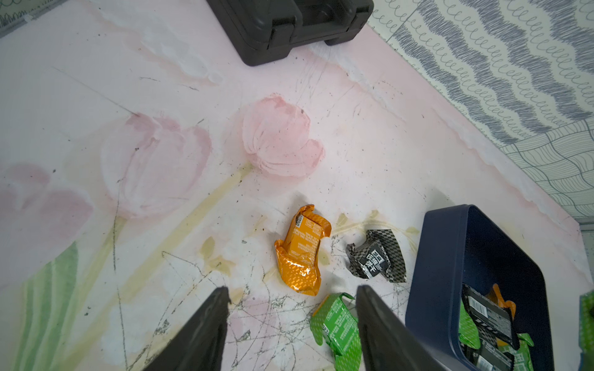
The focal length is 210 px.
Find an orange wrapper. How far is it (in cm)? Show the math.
Location: (310, 227)
Edges: (274, 242), (317, 251)
Apparent span = √((317 - 274)² + (251 - 242)²) = 44 px
Physical span ≈ 4.7 cm
Distance = focal length × physical span / apparent span = 210 × 4.7 / 44 = 22.4 cm
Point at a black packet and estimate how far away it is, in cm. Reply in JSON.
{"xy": [489, 316], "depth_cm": 28.4}
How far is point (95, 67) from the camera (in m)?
0.20
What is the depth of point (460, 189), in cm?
39.7
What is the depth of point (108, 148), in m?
0.18
